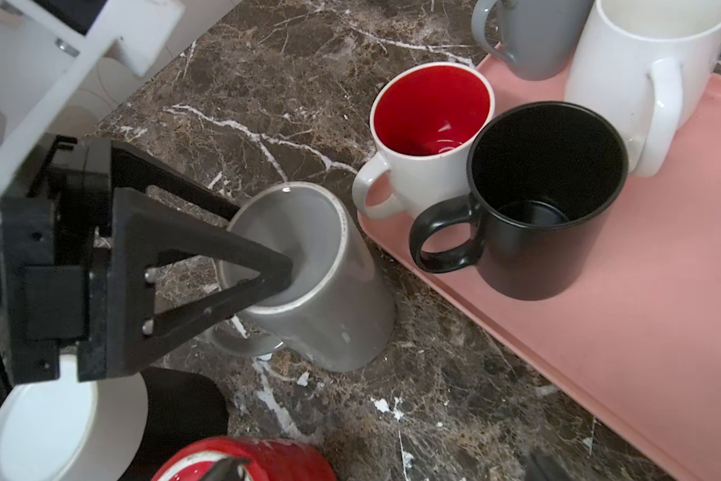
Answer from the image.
### Judging by the picture, is the handle seen at (665, 74) right of the gripper or left of it?
right

### Compared to the white mug seen at (435, 107), is the handle seen at (665, 74) more to the left or to the right in this photo?
right

### To place the handle seen at (665, 74) at the black mug seen at (550, 158), which direction across the image would it travel, left or right?
left

### Advancing 0.1 metres: do the gripper fingertips stop short of the white mug seen at (435, 107)? Yes or no?
yes

### To put the handle seen at (665, 74) at the black mug seen at (550, 158), which way in the frame must it move? Answer with up or down.
down

